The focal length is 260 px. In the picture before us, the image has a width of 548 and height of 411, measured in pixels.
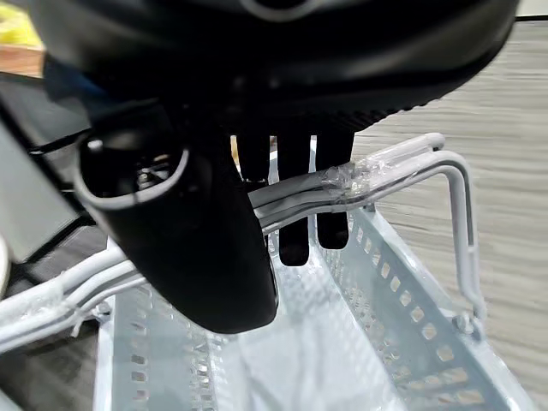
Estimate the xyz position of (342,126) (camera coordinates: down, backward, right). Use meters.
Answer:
(-0.027, -0.080, 0.021)

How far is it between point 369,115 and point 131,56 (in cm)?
5.2

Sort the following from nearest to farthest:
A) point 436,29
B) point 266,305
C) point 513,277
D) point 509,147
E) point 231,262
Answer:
1. point 436,29
2. point 231,262
3. point 266,305
4. point 513,277
5. point 509,147

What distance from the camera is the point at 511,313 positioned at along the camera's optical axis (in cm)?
64.2

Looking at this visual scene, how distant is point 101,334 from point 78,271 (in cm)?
9.7

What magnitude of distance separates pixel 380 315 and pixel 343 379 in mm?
103

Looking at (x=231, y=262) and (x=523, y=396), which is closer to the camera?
(x=231, y=262)

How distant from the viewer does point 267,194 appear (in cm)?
10.9

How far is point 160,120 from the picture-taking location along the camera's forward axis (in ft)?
0.178

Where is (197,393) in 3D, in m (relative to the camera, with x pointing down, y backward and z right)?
(0.188, -0.271, -0.079)

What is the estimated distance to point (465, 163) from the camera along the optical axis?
138 millimetres

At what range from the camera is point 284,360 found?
336 millimetres

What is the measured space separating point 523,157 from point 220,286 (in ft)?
4.707

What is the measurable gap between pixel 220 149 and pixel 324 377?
1.111 ft

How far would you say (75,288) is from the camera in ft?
0.417

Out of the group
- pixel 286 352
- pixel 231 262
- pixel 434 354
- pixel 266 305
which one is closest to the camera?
pixel 231 262

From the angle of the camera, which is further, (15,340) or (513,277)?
(513,277)

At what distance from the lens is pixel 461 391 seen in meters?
0.176

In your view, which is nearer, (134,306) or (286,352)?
(134,306)

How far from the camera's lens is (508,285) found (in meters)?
0.694

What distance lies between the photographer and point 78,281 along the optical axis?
12.7 cm

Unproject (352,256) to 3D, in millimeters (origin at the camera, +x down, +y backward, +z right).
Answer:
(49, -293, 89)

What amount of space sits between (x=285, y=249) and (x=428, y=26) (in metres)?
0.103
